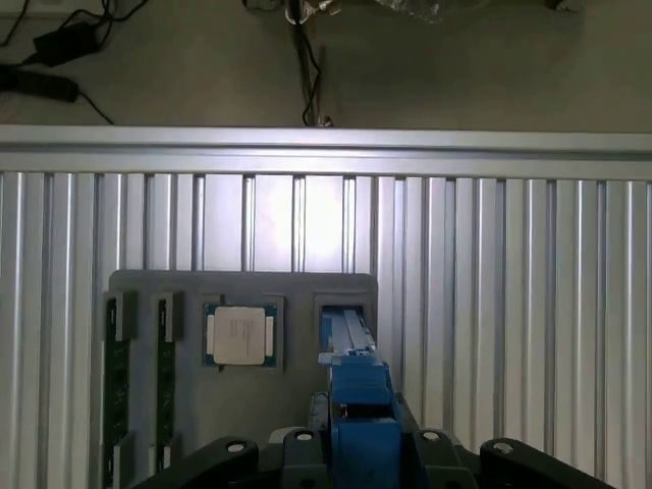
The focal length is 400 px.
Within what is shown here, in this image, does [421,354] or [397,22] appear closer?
[421,354]

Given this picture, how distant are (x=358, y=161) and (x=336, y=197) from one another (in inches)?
1.29

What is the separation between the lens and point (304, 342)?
303 millimetres

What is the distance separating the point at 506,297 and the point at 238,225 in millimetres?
217

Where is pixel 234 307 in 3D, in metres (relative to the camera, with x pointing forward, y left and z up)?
(0.291, 0.066, -0.042)

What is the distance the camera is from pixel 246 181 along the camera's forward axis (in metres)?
0.32

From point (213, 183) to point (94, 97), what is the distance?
1.09 meters

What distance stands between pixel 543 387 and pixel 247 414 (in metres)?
0.23

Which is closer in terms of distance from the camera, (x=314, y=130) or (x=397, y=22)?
(x=314, y=130)

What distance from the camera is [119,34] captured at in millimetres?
1156

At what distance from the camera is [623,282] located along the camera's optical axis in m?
0.31

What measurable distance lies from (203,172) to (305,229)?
9.2cm

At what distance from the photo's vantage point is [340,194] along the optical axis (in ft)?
1.03

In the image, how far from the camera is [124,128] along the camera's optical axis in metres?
0.31

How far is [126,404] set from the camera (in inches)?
11.81

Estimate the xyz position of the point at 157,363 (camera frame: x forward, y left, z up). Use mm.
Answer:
(277, 116, -79)

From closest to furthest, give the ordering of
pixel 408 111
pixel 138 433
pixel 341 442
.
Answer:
pixel 341 442
pixel 138 433
pixel 408 111

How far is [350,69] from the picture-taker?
3.821 feet

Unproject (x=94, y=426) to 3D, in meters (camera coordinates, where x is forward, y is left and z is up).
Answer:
(0.309, 0.180, -0.138)

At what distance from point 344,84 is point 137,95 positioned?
1.981ft

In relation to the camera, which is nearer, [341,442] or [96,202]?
[341,442]

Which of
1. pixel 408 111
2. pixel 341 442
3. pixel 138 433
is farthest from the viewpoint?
pixel 408 111

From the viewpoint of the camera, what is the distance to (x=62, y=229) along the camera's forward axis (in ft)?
1.03
